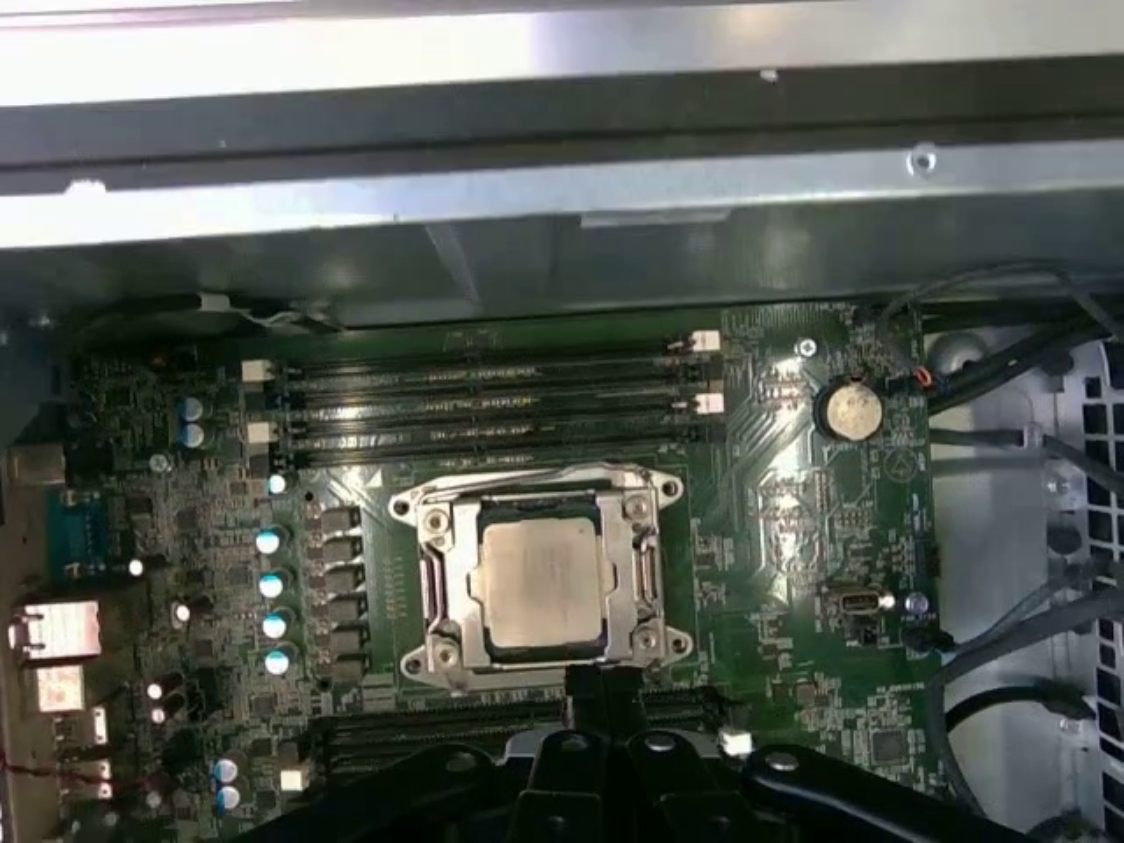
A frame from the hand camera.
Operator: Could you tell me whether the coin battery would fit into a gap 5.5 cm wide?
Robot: yes
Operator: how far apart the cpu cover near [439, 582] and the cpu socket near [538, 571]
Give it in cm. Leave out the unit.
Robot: 3.4
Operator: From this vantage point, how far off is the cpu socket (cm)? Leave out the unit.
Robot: 23.7
